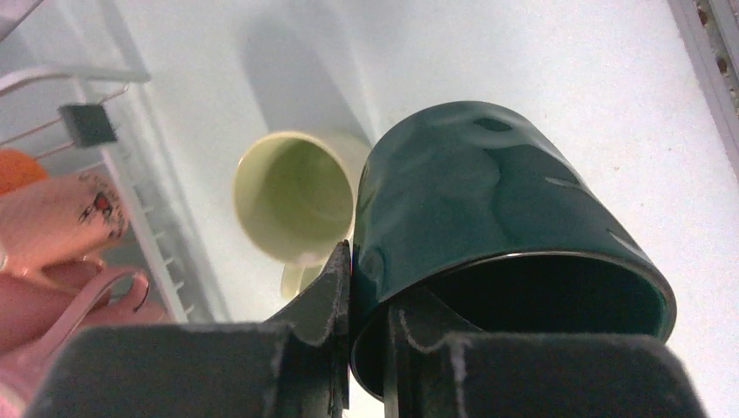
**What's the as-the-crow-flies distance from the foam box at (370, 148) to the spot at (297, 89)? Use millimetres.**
Not found.

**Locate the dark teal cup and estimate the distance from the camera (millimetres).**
(488, 218), 95 millimeters

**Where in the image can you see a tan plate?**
No tan plate visible.

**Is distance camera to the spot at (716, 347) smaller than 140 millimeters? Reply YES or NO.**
NO.

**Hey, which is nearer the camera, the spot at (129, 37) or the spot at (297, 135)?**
spot at (297, 135)

